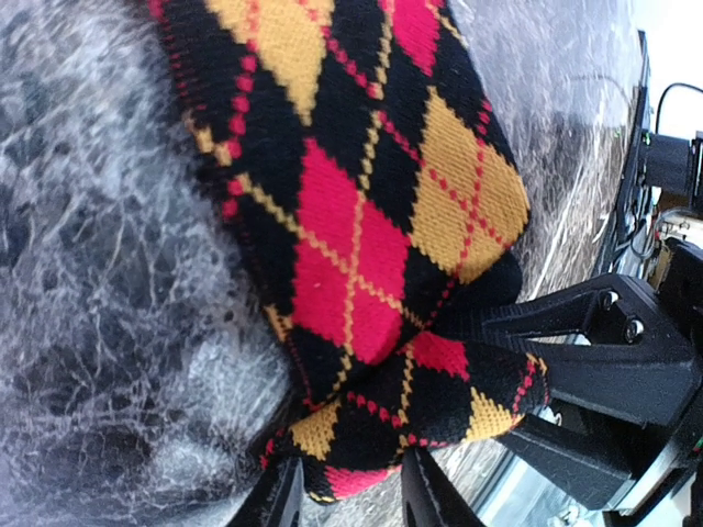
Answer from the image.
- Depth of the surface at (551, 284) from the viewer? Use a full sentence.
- The distance from the camera to the surface at (551, 284) is 20.0 cm.
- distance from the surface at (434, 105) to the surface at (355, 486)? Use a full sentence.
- The 3D distance between the surface at (434, 105) and the surface at (355, 486) comes to 9.6 cm.
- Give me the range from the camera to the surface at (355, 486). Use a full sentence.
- The surface at (355, 486) lies at roughly 8.6 cm from the camera.
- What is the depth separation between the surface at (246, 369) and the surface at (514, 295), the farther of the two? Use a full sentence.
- Along the optical axis, the surface at (514, 295) lies beyond the surface at (246, 369) by 3.7 cm.
